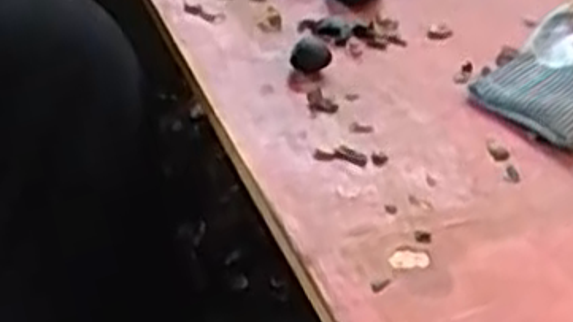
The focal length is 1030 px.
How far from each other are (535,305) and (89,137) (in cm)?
24.6

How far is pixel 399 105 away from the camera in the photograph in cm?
57.4

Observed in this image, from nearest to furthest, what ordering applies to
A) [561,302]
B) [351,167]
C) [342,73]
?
[561,302] < [351,167] < [342,73]

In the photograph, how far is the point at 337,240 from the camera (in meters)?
0.48

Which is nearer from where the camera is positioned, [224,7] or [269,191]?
[269,191]

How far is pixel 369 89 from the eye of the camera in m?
0.59

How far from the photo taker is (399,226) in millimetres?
498

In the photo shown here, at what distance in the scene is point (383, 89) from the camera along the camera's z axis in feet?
1.93

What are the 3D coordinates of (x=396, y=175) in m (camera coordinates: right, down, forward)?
(0.056, 0.007, 0.527)

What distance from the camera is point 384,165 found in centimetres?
53.1

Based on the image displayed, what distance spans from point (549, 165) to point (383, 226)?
109 millimetres

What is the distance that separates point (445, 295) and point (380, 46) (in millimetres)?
201

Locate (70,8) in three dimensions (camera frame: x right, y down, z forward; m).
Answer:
(-0.116, -0.082, 0.554)

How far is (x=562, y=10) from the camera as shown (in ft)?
2.16

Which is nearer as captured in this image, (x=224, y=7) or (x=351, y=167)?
(x=351, y=167)

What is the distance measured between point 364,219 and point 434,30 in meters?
0.18

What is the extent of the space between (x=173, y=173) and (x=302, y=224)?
666 millimetres

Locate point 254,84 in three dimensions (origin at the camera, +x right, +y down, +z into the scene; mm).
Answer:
(-18, -42, 575)

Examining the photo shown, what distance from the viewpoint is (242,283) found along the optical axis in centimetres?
99.8

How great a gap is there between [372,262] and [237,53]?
176 mm

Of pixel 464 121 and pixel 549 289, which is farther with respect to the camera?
pixel 464 121

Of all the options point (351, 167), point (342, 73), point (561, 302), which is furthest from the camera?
point (342, 73)

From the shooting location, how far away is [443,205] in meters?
0.52
